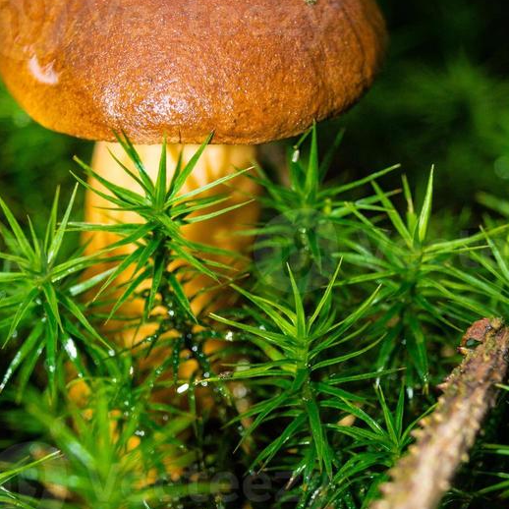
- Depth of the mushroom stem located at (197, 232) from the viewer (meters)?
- about 0.159 meters
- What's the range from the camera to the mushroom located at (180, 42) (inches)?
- about 5.0 inches
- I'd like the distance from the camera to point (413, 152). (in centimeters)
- about 21.0 centimeters
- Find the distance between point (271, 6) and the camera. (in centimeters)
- about 13.1 centimeters
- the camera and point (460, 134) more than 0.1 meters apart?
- yes
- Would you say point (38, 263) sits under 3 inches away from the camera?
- no
